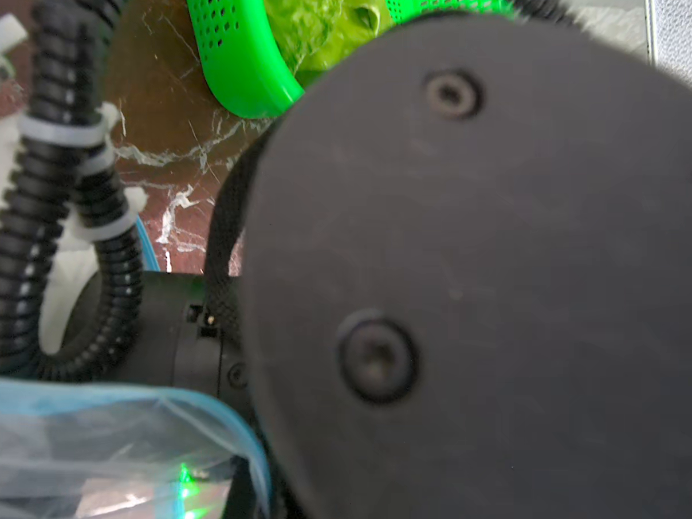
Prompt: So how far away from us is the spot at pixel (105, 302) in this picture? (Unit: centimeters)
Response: 8.3 cm.

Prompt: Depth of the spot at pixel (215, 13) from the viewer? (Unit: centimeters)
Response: 20.6 cm.

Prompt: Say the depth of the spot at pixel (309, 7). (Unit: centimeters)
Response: 19.7 cm.

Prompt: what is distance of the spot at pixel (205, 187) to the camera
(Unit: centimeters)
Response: 25.2 cm.

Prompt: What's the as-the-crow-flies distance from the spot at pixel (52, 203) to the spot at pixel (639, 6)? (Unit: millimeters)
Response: 690 mm.

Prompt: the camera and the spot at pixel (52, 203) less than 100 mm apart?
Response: Yes.

